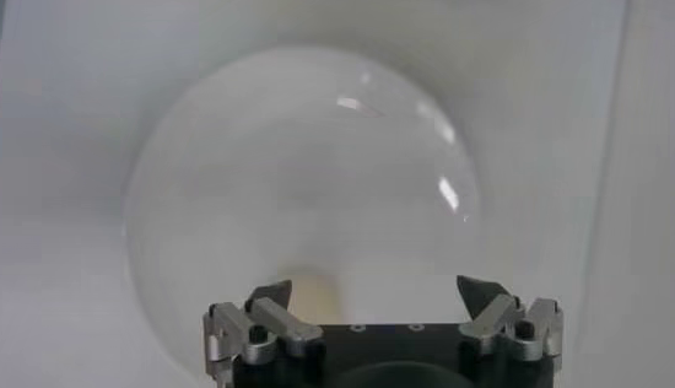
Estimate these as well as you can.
The camera sees the baozi at <316, 294> at a depth of 0.373 m.
As for the spot at pixel <282, 159> and the spot at pixel <593, 210>, the farther away is the spot at pixel <593, 210>.
The distance from the camera to the spot at pixel <351, 188> is 0.376 m.
The real-world distance between the spot at pixel <519, 32> and the baozi at <316, 294> is approximately 0.343 m.
